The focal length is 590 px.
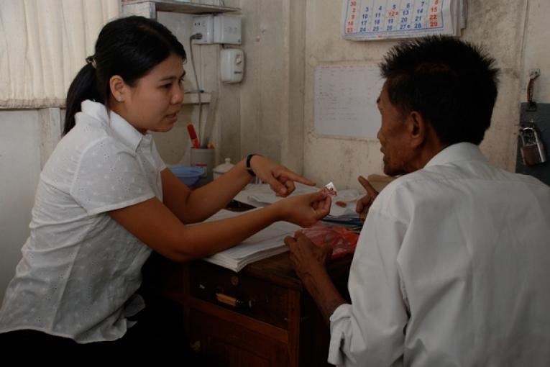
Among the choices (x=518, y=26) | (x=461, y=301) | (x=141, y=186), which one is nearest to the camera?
(x=461, y=301)

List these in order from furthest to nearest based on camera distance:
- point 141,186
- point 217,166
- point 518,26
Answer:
point 217,166
point 518,26
point 141,186

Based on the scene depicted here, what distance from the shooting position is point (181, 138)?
8.45ft

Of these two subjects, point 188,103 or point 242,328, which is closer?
point 242,328

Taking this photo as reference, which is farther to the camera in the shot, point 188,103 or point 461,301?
point 188,103

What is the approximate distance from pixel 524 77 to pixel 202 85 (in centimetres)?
135

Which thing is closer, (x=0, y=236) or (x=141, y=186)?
(x=141, y=186)

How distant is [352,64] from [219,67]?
2.11 ft

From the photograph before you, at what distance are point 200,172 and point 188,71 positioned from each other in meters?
0.53

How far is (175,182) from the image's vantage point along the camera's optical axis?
1.91m

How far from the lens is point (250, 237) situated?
5.59 feet

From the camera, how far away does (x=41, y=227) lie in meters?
1.54

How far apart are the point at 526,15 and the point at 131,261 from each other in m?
1.39

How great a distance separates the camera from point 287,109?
2430mm

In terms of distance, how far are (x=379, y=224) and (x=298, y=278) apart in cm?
42

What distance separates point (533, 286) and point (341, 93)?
4.64 feet

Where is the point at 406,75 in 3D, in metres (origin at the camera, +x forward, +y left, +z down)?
(1.14, -0.26, -0.21)

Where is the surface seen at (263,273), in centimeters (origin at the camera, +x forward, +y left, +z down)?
(146, 3, 22)

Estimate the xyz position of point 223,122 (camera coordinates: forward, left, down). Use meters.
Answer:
(2.66, 0.23, -0.28)

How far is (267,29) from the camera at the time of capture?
8.32 feet

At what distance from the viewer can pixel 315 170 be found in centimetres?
248

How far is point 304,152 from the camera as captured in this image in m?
2.50

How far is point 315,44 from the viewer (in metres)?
2.39
